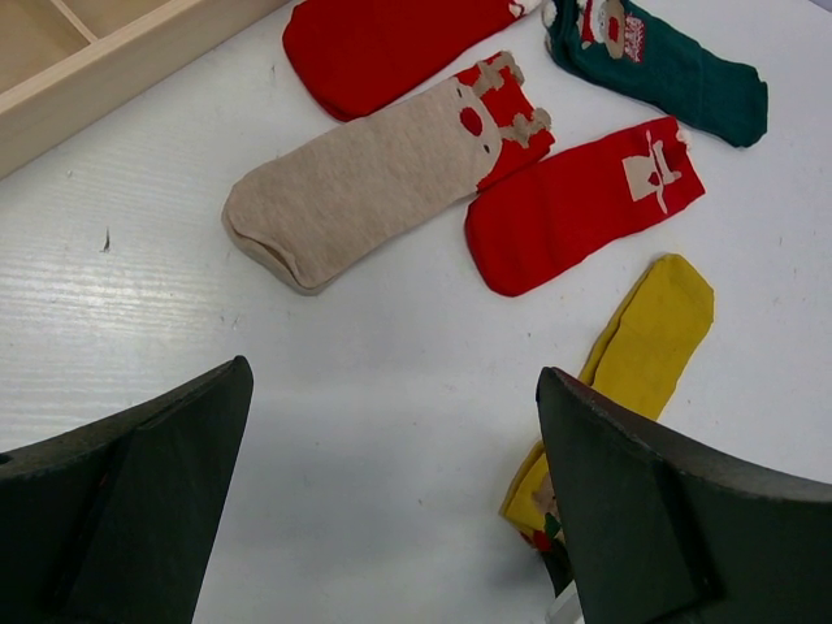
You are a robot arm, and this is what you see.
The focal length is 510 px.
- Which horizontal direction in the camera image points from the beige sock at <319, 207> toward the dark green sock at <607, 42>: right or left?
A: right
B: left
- A
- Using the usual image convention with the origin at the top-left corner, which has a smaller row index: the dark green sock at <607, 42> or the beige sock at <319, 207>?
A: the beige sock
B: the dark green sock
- B
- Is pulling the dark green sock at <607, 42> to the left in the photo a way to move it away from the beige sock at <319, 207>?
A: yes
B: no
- B
